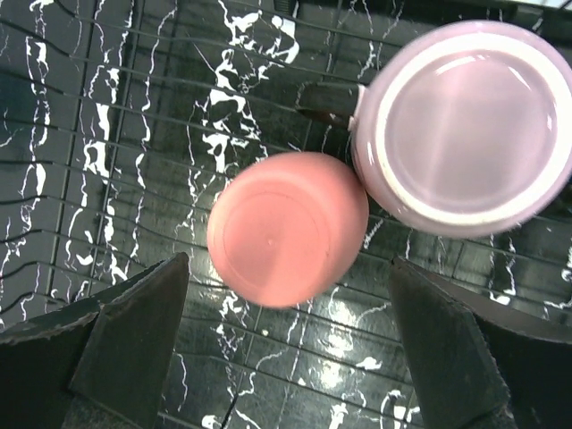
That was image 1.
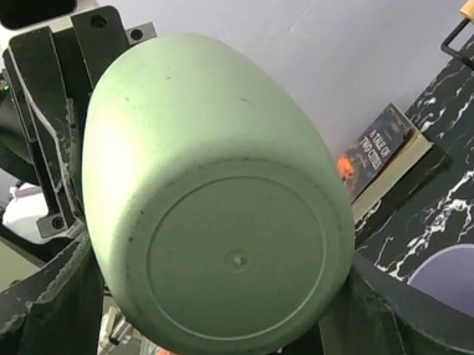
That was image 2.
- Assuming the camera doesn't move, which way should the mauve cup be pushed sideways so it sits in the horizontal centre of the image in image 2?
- Left
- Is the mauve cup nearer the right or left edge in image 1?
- Right
